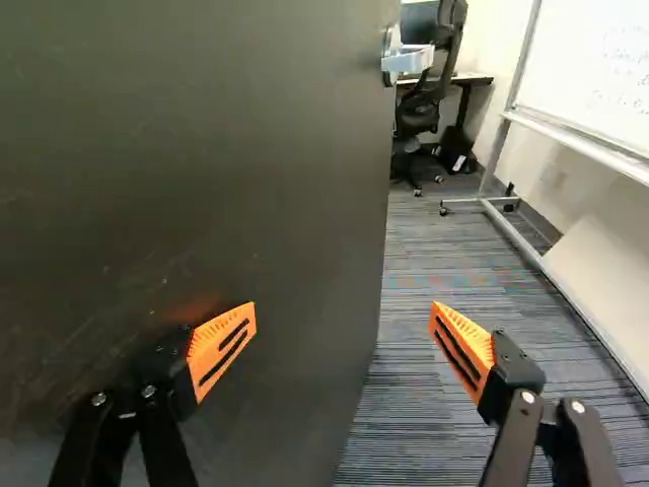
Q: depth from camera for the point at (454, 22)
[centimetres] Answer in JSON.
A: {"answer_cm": 146.1}
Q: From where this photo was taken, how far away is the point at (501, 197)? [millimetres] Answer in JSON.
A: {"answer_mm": 1735}
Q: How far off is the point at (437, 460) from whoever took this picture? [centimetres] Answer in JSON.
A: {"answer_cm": 74.0}
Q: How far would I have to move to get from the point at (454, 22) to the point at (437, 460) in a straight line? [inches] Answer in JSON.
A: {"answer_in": 88.6}
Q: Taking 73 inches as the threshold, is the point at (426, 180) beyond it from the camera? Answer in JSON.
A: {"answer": true}
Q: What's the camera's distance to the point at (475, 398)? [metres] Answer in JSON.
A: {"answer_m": 0.123}
